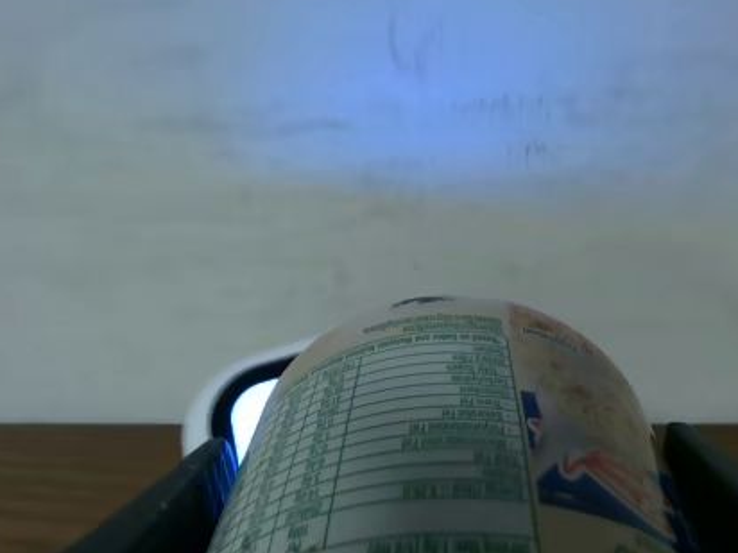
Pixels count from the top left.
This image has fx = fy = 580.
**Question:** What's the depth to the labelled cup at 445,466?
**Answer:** around 6.3 centimeters

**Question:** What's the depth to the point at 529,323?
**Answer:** around 8.8 centimeters

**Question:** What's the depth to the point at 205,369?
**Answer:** around 25.8 centimeters

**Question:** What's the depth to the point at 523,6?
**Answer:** around 16.4 centimeters

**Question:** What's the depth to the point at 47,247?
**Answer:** around 23.9 centimeters

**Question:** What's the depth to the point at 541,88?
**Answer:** around 17.4 centimeters

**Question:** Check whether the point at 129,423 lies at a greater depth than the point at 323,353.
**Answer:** yes

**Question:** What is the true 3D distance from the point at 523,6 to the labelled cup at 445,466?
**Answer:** around 14.7 centimeters

